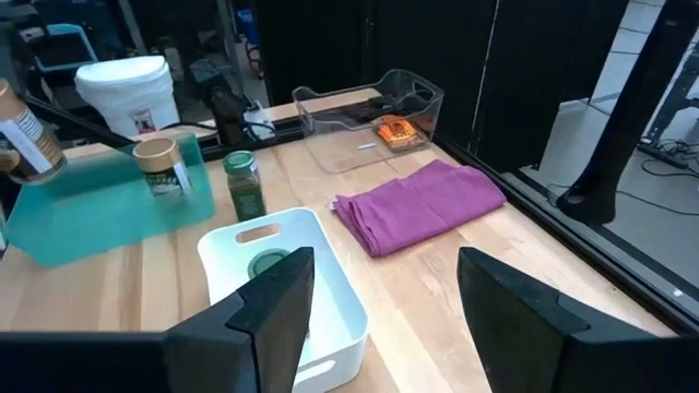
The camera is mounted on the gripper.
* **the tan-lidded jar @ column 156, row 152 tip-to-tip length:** 7.9 centimeters.
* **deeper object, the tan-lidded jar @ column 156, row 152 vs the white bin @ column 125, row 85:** The white bin.
